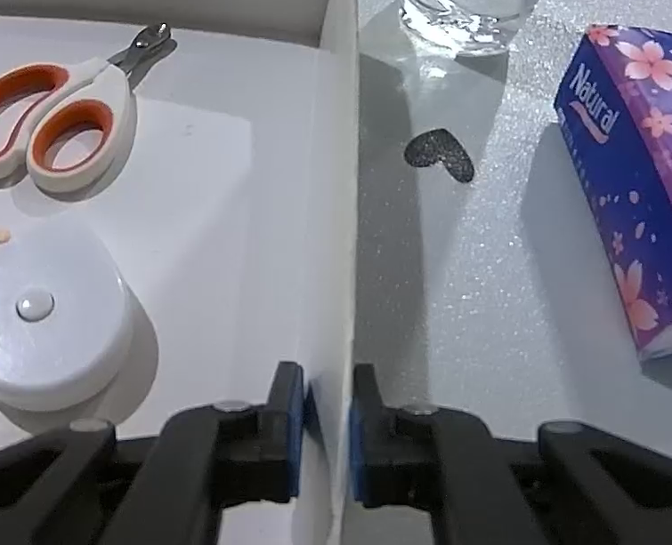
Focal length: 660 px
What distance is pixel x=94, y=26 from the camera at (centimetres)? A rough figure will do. 25 centimetres from the camera.
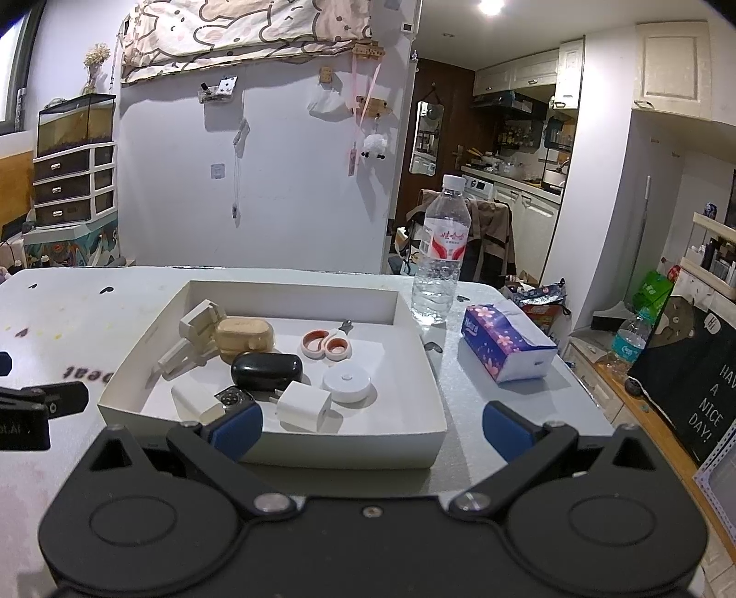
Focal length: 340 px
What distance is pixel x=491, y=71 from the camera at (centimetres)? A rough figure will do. 238 centimetres from the camera.
